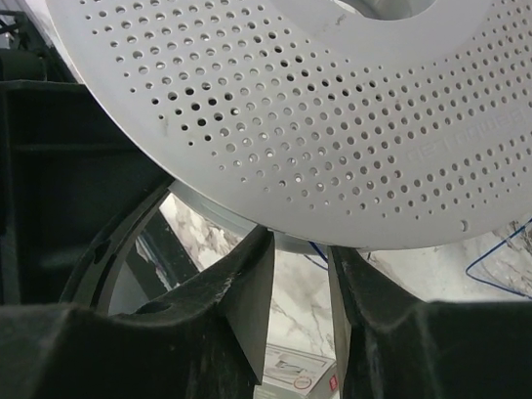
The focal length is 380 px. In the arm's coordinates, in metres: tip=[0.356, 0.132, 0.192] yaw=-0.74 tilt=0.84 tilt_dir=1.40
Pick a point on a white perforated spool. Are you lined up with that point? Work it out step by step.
White perforated spool: at (332, 125)
Spot straight below the gripper: (426, 174)
Error right in the picture ≈ 0.027 m (measured in the arm's xy plane; from this camera angle, the point appears left of the landing spot)
Error up in the picture ≈ 0.044 m
Picture right, in the arm's axes = (cos(yaw), sin(yaw)) = (cos(-0.74), sin(-0.74)) = (0.738, -0.674)
Picture up, in the arm's axes = (-sin(yaw), cos(yaw)) = (0.674, 0.738)
Move = error right · picture right + error up · picture up = 0.027 · (0.738, -0.674) + 0.044 · (0.674, 0.738) = (0.050, 0.014) m
New position = tip + move = (0.356, 0.132) + (0.050, 0.014) = (0.406, 0.146) m
Distance to move = √(0.050² + 0.014²) = 0.052 m
Lined up (within 0.02 m)? 0.052 ≥ 0.02, so no
